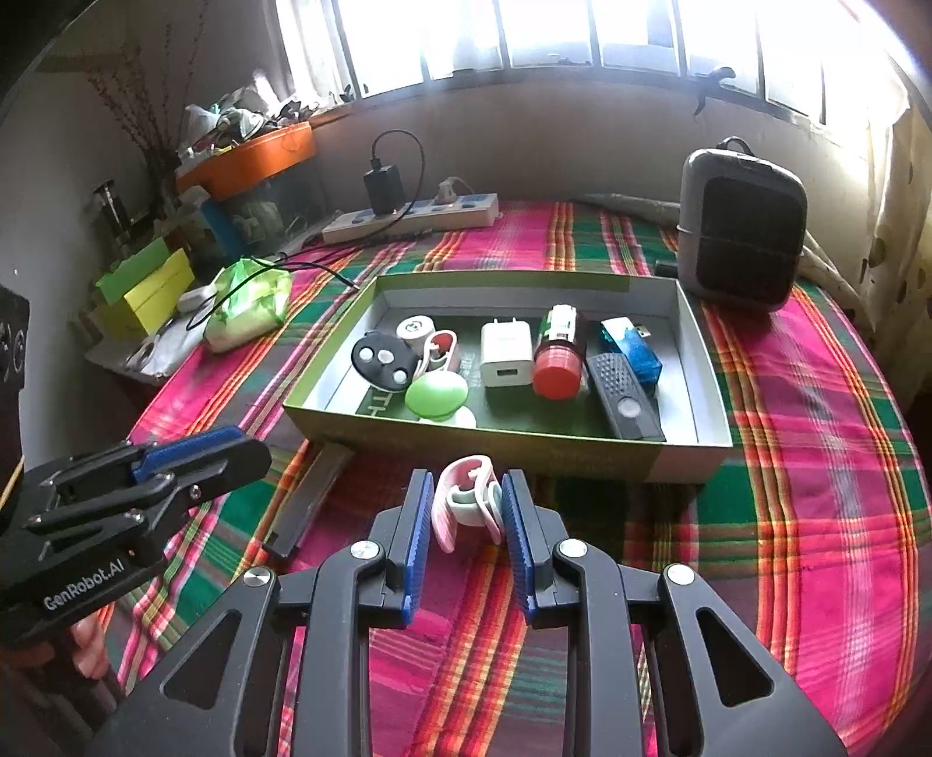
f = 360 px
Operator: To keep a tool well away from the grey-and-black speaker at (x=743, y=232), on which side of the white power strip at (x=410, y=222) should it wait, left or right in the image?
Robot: left
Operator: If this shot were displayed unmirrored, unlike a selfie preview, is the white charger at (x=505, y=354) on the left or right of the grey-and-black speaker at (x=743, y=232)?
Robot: left
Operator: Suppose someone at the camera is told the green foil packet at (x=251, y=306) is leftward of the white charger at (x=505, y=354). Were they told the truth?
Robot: yes
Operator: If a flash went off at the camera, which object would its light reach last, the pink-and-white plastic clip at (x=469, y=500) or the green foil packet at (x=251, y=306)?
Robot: the green foil packet
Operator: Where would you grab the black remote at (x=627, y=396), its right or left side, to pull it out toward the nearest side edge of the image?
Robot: right
